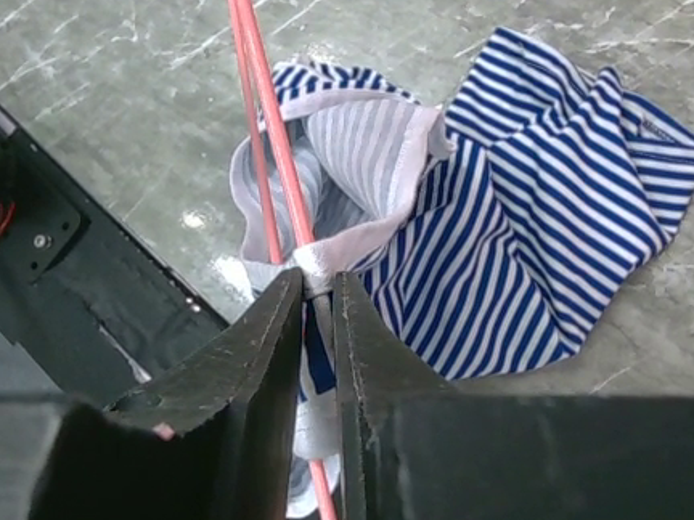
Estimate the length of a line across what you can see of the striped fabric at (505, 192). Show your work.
Actual size: about 20.8 cm
Endpoints: (482, 51), (534, 368)
Size in pixels = sqrt((534 - 482)^2 + (368 - 51)^2) = 321 px
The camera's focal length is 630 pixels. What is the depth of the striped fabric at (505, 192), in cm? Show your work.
Distance = focal length * actual size / size in pixels = 630 * 20.8 / 321 = 40.8 cm
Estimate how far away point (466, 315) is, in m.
0.397
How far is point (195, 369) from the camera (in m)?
0.088
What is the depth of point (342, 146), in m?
0.364
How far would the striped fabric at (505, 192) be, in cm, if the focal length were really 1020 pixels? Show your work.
Distance = focal length * actual size / size in pixels = 1020 * 20.8 / 321 = 66.1 cm
